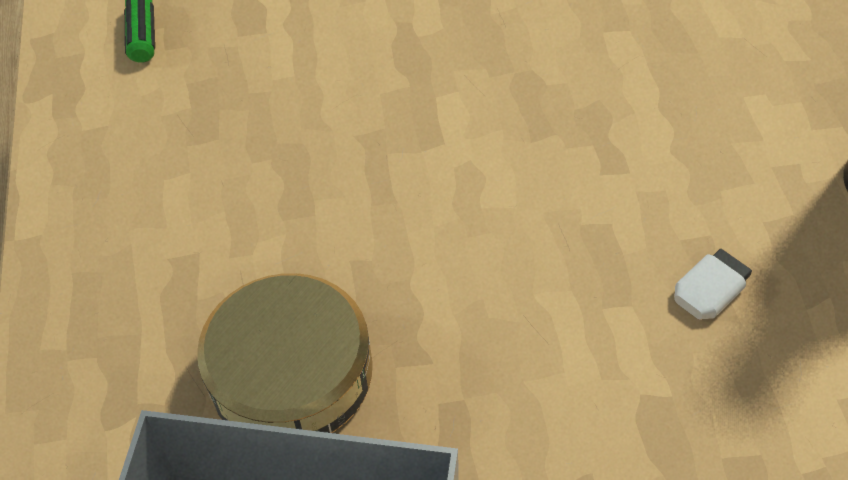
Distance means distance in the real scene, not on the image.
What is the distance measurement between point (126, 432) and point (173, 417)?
8.3cm

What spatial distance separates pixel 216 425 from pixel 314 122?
0.246 m

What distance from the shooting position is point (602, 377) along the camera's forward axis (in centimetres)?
57.0

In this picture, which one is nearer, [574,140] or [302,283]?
[302,283]

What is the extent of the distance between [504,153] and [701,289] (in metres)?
0.145

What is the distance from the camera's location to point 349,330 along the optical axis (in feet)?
1.806

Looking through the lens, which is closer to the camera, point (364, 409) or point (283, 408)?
point (283, 408)

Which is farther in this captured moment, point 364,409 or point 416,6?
point 416,6

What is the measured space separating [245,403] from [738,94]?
35.7cm

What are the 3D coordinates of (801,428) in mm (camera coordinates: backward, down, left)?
(-549, 93, -186)

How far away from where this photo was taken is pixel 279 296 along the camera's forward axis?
564 millimetres

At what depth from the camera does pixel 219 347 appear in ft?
1.796

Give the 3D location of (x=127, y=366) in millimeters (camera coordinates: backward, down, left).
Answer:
(-583, 66, 155)

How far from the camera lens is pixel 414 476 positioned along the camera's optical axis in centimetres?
50.1

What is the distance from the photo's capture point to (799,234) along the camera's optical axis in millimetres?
618

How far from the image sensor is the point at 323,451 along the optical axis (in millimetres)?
494

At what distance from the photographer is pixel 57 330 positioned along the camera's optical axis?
0.598m
